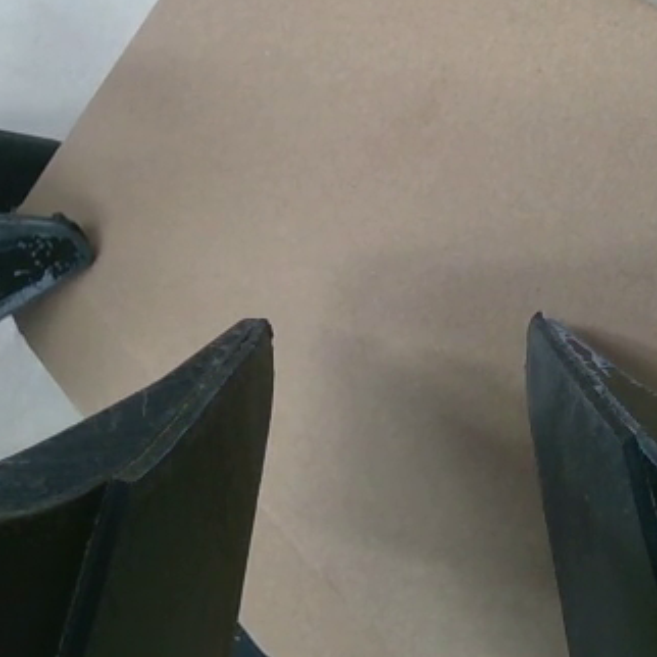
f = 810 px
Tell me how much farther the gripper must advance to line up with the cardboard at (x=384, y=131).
Roughly 4.8 cm ahead of the tips.
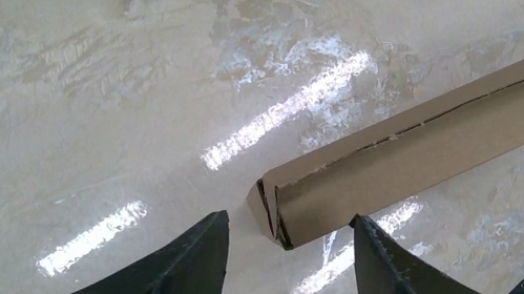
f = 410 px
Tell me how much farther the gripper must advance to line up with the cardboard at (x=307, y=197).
Roughly 3.2 cm ahead of the tips.
